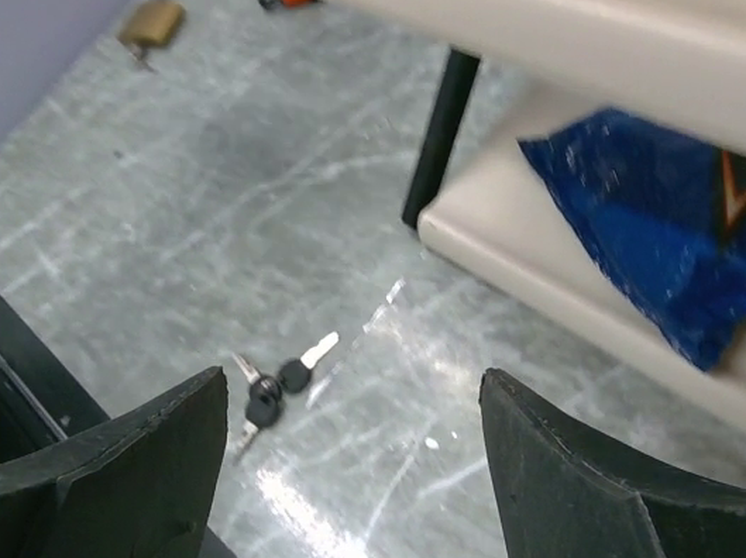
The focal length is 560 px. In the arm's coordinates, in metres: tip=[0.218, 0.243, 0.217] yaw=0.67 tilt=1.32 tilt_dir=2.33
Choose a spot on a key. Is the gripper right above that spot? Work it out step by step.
Key: pixel (295, 376)
Spot straight below the gripper: (478, 481)
Gap right in the image ≈ -0.120 m
Gap up in the image ≈ 0.074 m
Image right, in the arm's axes = (cos(yaw), sin(yaw)) = (cos(0.67), sin(0.67)) = (0.784, 0.621)
Image up, in the arm's axes = (-sin(yaw), cos(yaw)) = (-0.621, 0.784)
Move = gap right × image right + gap up × image up = -0.120 × (0.784, 0.621) + 0.074 × (-0.621, 0.784) = (-0.140, -0.017) m
Goal = tip + move = (0.218, 0.243) + (-0.140, -0.017) = (0.078, 0.226) m
Length of the move = √((-0.140)² + (-0.017)²) = 0.141 m
Lined up (within 0.02 m)? 0.141 ≥ 0.02, so no
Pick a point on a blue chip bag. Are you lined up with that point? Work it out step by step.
Blue chip bag: pixel (695, 228)
Spot straight below the gripper: (478, 481)
Gap right in the image ≈ 0.125 m
Gap up in the image ≈ 0.103 m
Image right, in the arm's axes = (cos(yaw), sin(yaw)) = (cos(0.67), sin(0.67)) = (0.784, 0.621)
Image up, in the arm's axes = (-sin(yaw), cos(yaw)) = (-0.621, 0.784)
Move = gap right × image right + gap up × image up = 0.125 × (0.784, 0.621) + 0.103 × (-0.621, 0.784) = (0.034, 0.158) m
Goal = tip + move = (0.218, 0.243) + (0.034, 0.158) = (0.252, 0.401) m
Length of the move = √(0.034² + 0.158²) = 0.162 m
Lined up (within 0.02 m)? 0.162 ≥ 0.02, so no
